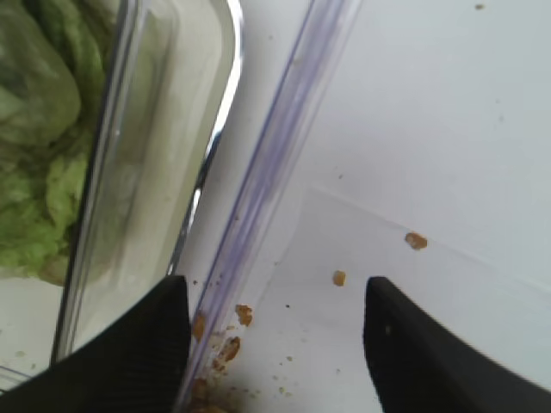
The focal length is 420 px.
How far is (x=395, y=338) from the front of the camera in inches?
3.40

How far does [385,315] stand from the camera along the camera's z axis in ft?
0.309

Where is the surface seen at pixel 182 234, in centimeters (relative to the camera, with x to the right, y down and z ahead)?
(-4.0, 1.7, 17.3)

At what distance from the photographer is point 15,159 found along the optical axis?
129 millimetres

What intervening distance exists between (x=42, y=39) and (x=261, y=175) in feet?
0.272

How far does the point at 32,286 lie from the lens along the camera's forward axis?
18.7cm

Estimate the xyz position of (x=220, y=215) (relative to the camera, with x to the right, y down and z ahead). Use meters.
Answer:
(-0.023, 0.009, 0.170)

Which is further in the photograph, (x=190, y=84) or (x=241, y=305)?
(x=241, y=305)

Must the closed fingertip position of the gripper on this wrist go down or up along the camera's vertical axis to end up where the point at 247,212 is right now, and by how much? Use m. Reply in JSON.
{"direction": "up", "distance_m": 0.025}

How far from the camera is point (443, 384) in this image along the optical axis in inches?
2.70

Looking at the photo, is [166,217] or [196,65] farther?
[166,217]

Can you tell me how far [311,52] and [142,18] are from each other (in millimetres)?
57

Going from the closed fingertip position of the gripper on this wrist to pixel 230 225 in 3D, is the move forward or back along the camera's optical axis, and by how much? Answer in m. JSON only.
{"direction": "forward", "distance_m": 0.052}

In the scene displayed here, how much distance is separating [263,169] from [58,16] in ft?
0.270

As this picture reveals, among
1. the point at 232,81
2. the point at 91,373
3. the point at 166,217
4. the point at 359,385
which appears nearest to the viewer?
the point at 91,373

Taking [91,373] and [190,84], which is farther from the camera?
[190,84]

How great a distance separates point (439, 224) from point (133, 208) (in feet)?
0.400

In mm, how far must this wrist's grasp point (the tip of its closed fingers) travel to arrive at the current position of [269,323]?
72

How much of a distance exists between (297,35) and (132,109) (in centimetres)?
6.2

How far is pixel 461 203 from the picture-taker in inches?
6.38

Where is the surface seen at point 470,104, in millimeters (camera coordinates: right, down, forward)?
(68, -31, 150)

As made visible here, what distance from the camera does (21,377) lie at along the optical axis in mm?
204

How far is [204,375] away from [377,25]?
16.7 centimetres

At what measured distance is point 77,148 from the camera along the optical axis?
0.430 ft

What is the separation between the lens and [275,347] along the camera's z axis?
191 millimetres

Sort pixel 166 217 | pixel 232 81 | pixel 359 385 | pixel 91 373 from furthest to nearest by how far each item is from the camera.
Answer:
pixel 166 217
pixel 232 81
pixel 359 385
pixel 91 373

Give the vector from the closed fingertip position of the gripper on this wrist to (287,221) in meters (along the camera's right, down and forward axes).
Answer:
(0.004, -0.022, 0.050)
